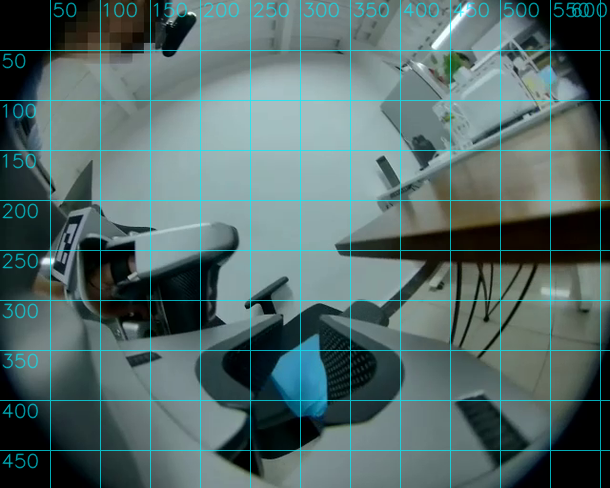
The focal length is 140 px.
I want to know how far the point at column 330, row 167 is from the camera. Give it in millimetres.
823
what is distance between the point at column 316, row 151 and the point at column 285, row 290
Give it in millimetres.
862
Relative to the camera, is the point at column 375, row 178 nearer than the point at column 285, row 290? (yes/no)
no
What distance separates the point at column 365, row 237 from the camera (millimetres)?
184
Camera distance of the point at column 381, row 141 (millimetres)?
906
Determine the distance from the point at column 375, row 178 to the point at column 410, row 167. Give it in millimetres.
422
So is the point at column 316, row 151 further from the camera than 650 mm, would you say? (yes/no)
yes
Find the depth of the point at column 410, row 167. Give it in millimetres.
941
